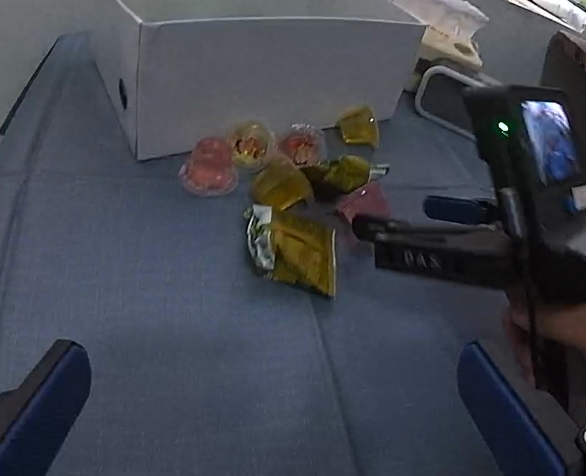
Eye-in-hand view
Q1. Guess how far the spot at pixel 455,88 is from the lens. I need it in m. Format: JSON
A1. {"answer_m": 0.465}

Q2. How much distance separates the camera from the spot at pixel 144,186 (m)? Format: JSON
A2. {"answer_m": 0.329}

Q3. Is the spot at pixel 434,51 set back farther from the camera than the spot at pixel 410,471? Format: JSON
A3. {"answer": true}

